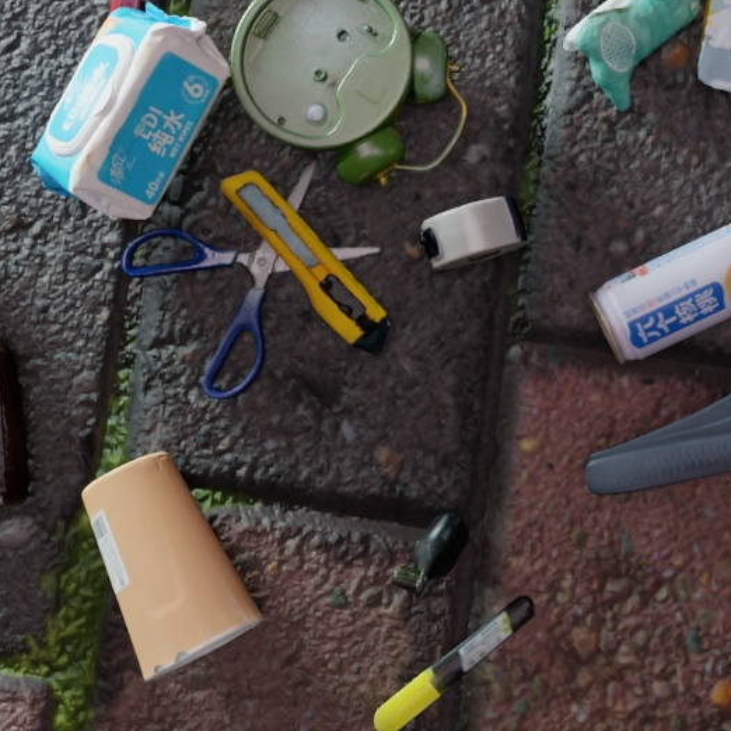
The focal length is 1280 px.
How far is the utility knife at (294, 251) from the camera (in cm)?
83.1
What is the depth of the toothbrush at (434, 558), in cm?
71.6
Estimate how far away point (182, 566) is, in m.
0.758
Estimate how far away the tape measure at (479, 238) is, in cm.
81.1
